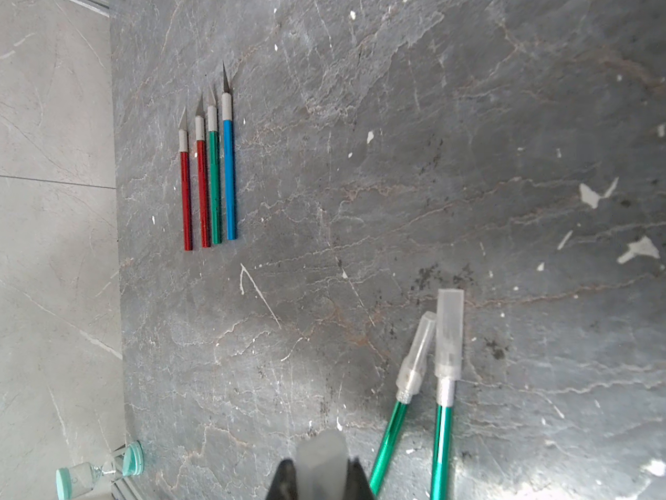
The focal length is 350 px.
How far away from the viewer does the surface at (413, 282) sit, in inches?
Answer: It's about 7.5 in away.
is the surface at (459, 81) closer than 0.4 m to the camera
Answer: yes
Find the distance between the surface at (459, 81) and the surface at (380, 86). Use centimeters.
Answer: Around 4.6 cm, point to point.
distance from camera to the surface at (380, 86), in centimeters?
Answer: Depth: 20.5 cm.
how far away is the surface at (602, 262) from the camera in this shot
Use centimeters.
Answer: That's 13.7 cm.
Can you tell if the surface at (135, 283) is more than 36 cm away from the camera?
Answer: yes
